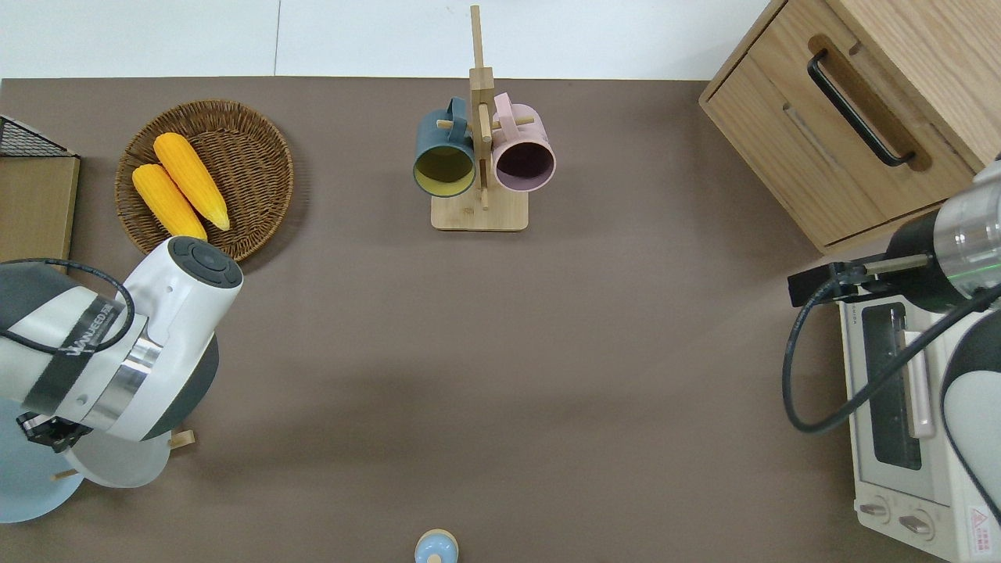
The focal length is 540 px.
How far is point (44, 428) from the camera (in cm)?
56.3
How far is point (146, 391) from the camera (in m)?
0.42
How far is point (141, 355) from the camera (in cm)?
42.6
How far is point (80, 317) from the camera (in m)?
0.41
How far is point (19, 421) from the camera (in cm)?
54.7
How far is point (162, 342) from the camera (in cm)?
44.1
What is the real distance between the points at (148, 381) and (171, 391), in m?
0.02
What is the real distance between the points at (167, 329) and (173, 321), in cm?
0.8
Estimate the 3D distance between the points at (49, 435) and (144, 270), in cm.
25.8
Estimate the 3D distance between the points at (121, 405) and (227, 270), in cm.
14.0
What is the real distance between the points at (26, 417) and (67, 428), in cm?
5.0
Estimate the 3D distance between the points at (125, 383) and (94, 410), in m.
0.03
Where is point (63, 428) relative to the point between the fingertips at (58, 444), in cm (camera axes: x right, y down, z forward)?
3.1, -2.7, -3.0
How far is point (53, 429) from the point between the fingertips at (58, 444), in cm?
5.9
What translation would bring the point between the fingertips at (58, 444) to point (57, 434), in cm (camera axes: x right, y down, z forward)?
3.4, -2.4, -4.3
